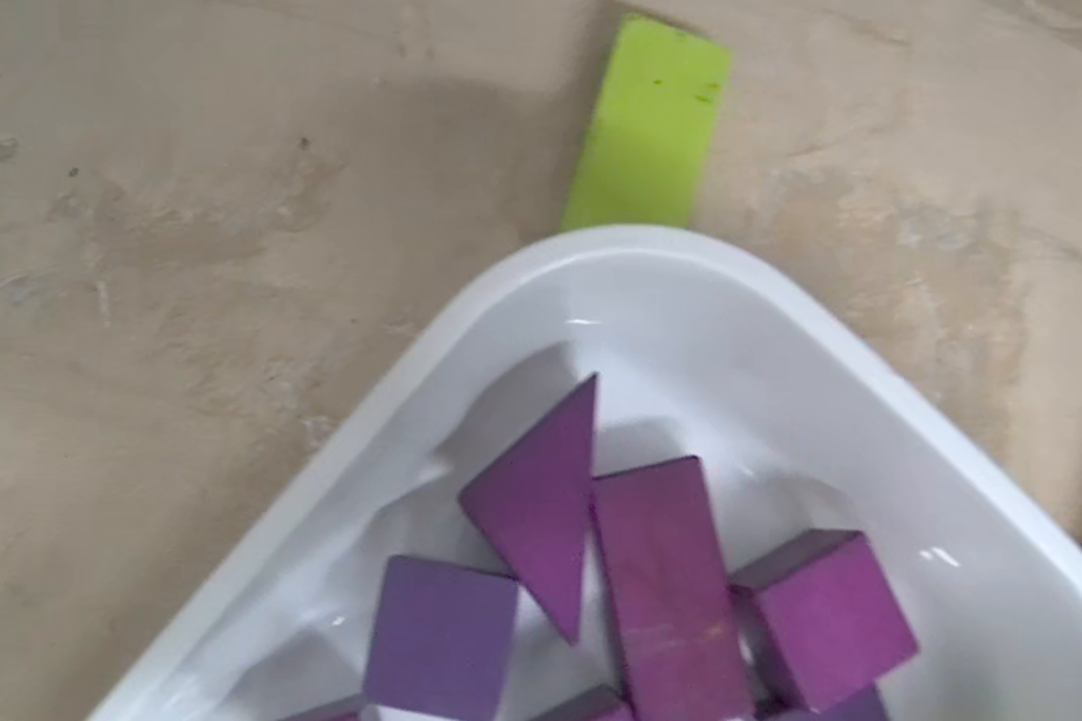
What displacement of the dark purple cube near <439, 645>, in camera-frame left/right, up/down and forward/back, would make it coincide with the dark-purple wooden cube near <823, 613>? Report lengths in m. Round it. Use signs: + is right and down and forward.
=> 0.09, -0.01, 0.01
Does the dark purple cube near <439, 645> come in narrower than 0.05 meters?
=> Yes.
